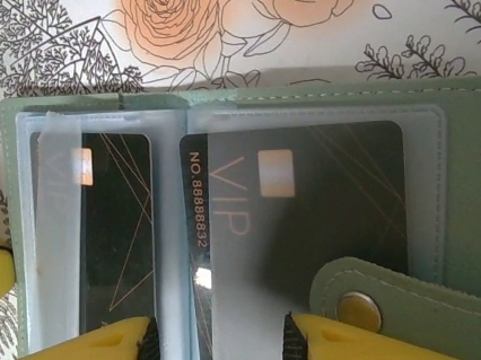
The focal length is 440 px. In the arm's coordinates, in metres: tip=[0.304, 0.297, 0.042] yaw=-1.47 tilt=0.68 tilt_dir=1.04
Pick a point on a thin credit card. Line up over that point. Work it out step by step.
Thin credit card: pixel (285, 201)
Where the gripper would land: (258, 310)
Error right in the picture ≈ 0.007 m
Error up in the picture ≈ 0.027 m
Picture right, in the arm's axes = (cos(yaw), sin(yaw)) = (cos(-1.47), sin(-1.47)) = (0.101, -0.995)
Picture up, in the arm's axes = (-sin(yaw), cos(yaw)) = (0.995, 0.101)
Move = error right · picture right + error up · picture up = 0.007 · (0.101, -0.995) + 0.027 · (0.995, 0.101) = (0.028, -0.004) m
Goal = tip + move = (0.304, 0.297) + (0.028, -0.004) = (0.332, 0.293) m
Length of the move = √(0.028² + (-0.004)²) = 0.028 m
Already lined up (within 0.02 m)? 0.028 ≥ 0.02, so no
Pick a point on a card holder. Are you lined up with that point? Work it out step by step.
Card holder: pixel (457, 123)
Where the gripper would land: (258, 310)
Error right in the picture ≈ 0.042 m
Error up in the picture ≈ 0.044 m
Picture right, in the arm's axes = (cos(yaw), sin(yaw)) = (cos(-1.47), sin(-1.47)) = (0.101, -0.995)
Picture up, in the arm's axes = (-sin(yaw), cos(yaw)) = (0.995, 0.101)
Move = error right · picture right + error up · picture up = 0.042 · (0.101, -0.995) + 0.044 · (0.995, 0.101) = (0.048, -0.037) m
Goal = tip + move = (0.304, 0.297) + (0.048, -0.037) = (0.352, 0.260) m
Length of the move = √(0.048² + (-0.037)²) = 0.061 m
Lined up (within 0.02 m)? 0.061 ≥ 0.02, so no
